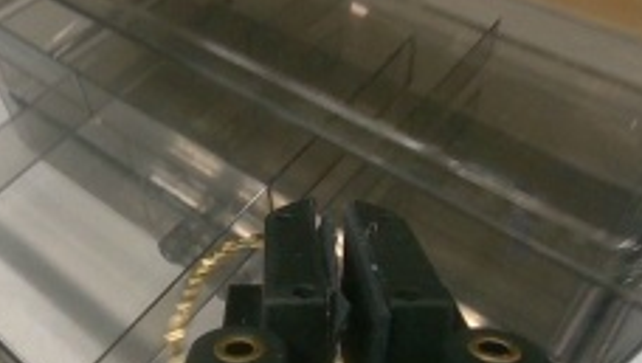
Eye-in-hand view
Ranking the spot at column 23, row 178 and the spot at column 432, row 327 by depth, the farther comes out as the spot at column 23, row 178.
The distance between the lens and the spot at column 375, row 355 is 3.0 inches.
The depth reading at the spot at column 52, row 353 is 8.2 inches.
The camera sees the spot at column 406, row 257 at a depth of 3.4 inches.
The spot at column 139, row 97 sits 6.9 inches from the camera.
